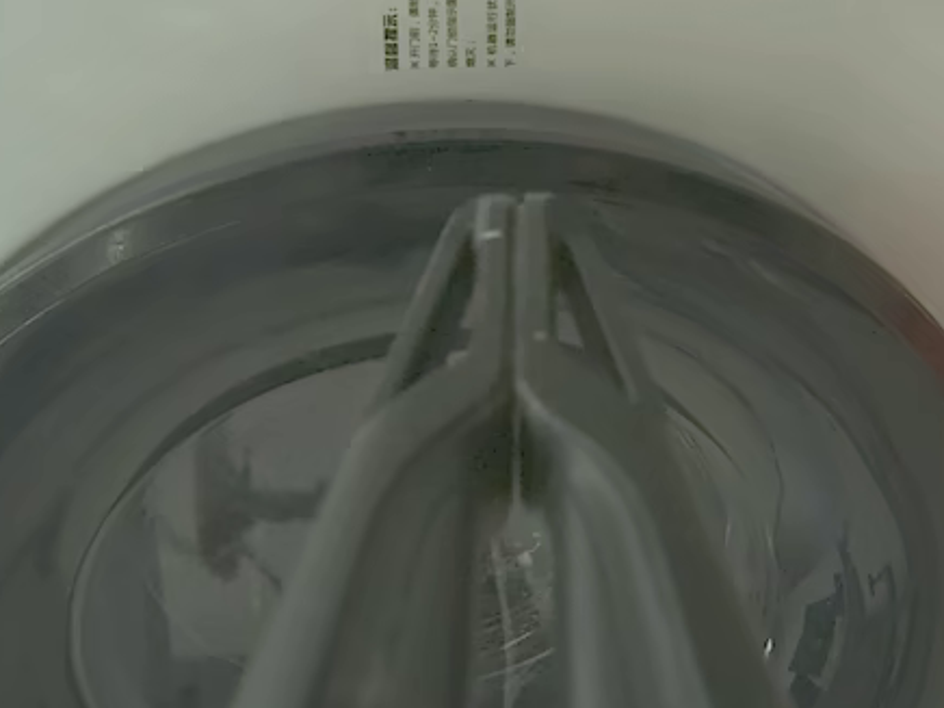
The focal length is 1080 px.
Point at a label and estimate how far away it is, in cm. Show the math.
Position in the image: (447, 29)
Endpoints: (379, 27), (521, 23)
Size in the image = sqrt((521 - 379)^2 + (27 - 23)^2) = 142 px
Real size ≈ 4.9 cm
Depth = focal length * real size / size in the image = 1080 * 4.9 / 142 = 37.3 cm
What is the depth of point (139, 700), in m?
0.470
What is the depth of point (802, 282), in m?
0.399
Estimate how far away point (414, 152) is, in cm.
36.6
